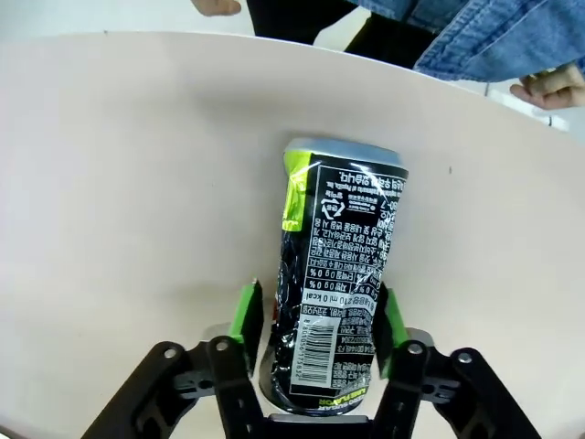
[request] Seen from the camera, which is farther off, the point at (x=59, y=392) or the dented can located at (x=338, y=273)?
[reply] point at (x=59, y=392)
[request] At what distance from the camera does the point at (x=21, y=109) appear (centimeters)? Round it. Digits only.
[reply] 13
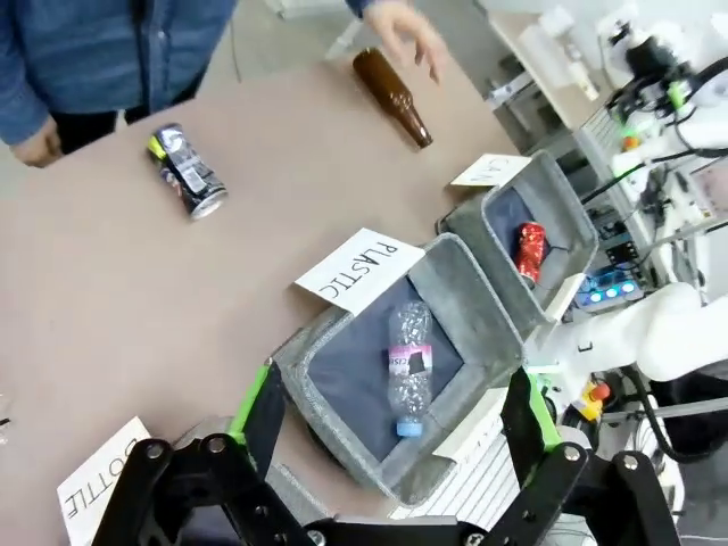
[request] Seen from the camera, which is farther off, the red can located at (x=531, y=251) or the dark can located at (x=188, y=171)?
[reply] red can
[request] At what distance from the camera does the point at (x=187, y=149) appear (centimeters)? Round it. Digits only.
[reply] 43
